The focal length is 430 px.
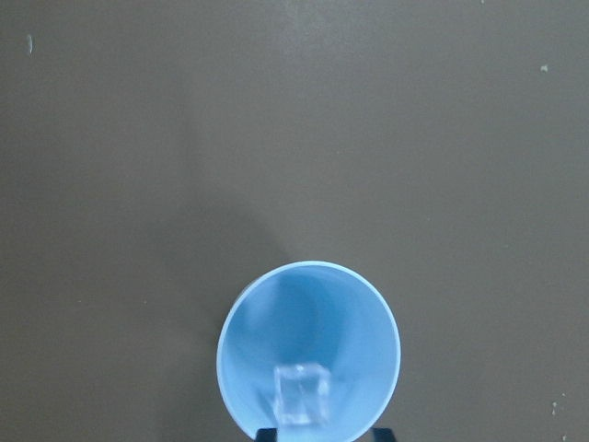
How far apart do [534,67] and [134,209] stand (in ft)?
0.931

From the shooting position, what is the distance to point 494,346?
281 millimetres

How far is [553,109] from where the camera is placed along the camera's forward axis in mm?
301

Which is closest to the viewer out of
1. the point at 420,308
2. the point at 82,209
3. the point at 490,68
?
the point at 82,209

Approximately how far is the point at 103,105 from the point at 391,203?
180 mm

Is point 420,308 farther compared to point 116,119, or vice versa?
point 420,308

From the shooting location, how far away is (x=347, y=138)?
26.8 centimetres

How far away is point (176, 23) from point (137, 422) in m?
0.227

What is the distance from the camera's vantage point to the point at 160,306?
0.240 meters

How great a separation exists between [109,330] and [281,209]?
0.117 m

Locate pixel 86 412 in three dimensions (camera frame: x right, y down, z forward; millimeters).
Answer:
(-112, 102, 229)

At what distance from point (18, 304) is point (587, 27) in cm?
41.5

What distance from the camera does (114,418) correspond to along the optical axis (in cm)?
23.2

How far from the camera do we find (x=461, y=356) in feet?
0.905

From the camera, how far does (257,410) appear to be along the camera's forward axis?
197 mm

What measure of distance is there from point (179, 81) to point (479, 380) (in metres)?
0.264

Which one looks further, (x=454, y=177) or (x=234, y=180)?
(x=454, y=177)

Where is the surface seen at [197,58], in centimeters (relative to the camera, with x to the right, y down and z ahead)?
(-5.7, -9.7, 25.2)

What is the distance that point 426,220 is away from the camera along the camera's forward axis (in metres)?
0.276

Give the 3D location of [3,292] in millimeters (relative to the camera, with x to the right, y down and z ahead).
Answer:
(-153, 36, 224)

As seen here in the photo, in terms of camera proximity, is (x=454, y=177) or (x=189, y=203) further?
(x=454, y=177)

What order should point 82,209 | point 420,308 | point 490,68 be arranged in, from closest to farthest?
point 82,209 < point 420,308 < point 490,68

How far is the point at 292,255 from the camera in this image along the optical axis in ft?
0.843
